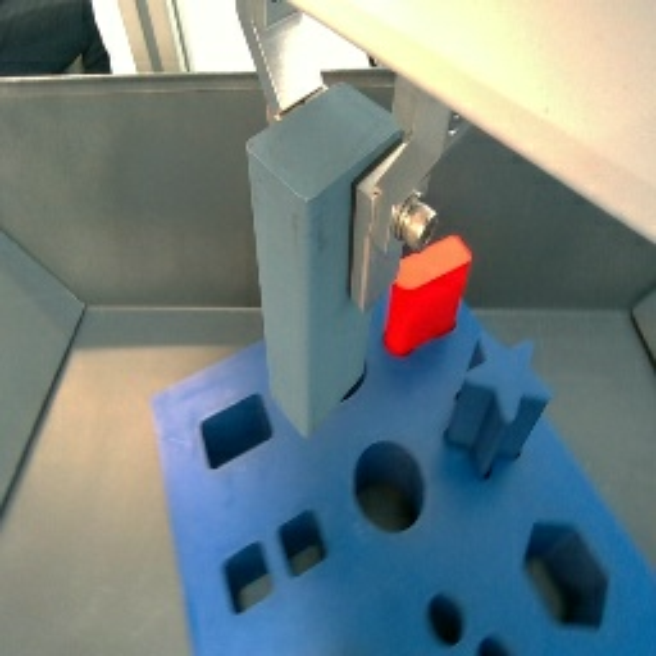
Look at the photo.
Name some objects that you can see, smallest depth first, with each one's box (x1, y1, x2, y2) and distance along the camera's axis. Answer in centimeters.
blue star-shaped block: [446, 333, 551, 477]; 20.5 cm
blue board with holes: [154, 308, 656, 656]; 22.4 cm
red block: [384, 236, 472, 356]; 25.0 cm

